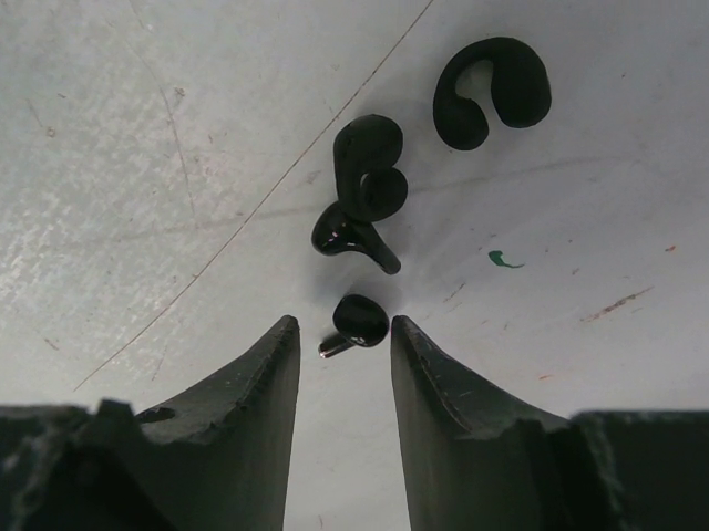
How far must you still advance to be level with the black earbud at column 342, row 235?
Approximately 7 mm.
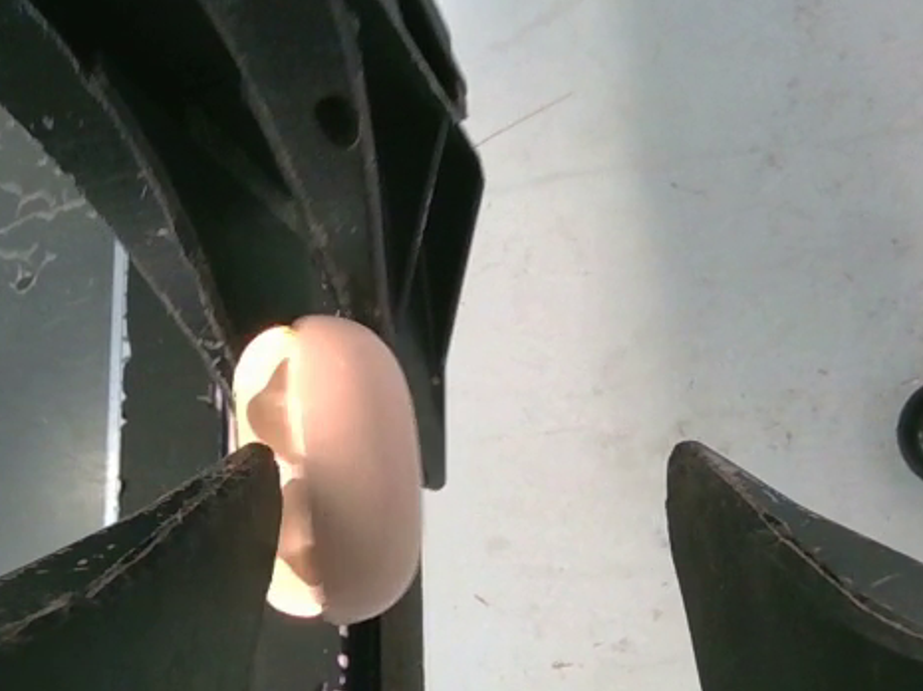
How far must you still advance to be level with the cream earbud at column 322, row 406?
Approximately 10 mm.
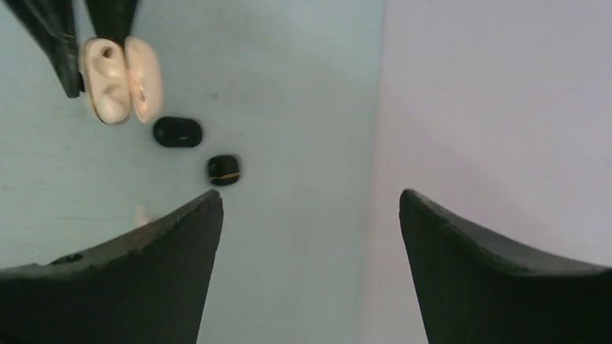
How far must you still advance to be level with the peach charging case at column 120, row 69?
Approximately 95 mm.
